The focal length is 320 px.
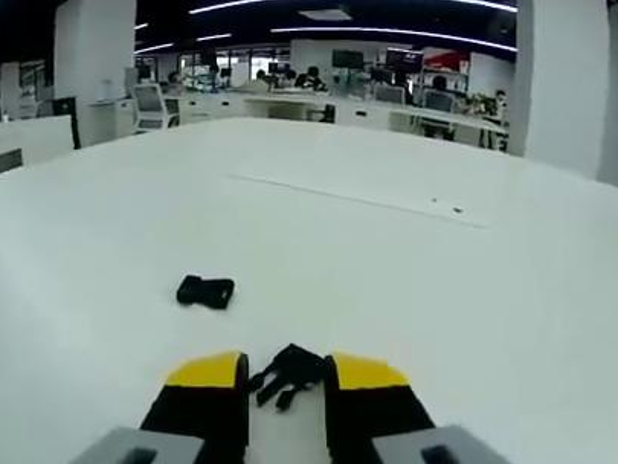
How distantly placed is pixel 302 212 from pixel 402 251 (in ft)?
0.306

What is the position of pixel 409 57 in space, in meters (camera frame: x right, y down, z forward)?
(1.641, -2.737, 4.366)

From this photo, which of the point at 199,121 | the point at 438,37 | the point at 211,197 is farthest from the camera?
the point at 438,37

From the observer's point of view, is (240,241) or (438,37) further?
(438,37)

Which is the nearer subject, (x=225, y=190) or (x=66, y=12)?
(x=225, y=190)

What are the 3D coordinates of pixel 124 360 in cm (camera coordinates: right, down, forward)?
(-8.0, 5.8, 11.6)

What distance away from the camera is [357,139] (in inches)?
24.86

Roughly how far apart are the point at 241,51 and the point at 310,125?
502.6 centimetres

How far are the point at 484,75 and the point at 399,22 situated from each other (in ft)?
5.314

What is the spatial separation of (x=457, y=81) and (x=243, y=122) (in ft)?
15.456

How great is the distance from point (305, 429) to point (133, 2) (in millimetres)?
5773

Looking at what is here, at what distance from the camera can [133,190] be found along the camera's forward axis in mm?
311

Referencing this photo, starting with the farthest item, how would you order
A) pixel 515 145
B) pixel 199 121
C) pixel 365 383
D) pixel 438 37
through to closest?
1. pixel 438 37
2. pixel 199 121
3. pixel 515 145
4. pixel 365 383

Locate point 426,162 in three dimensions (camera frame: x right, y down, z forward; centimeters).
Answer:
(19.3, -11.1, 49.0)

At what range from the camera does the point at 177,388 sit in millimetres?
82

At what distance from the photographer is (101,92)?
11.800ft

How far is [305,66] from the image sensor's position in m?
5.169

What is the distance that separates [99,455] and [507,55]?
225.03 inches

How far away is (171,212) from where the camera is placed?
0.262 metres

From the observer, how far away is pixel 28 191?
0.978 ft

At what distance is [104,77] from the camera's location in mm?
3592

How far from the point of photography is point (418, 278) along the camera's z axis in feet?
0.625

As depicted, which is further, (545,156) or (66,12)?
(66,12)
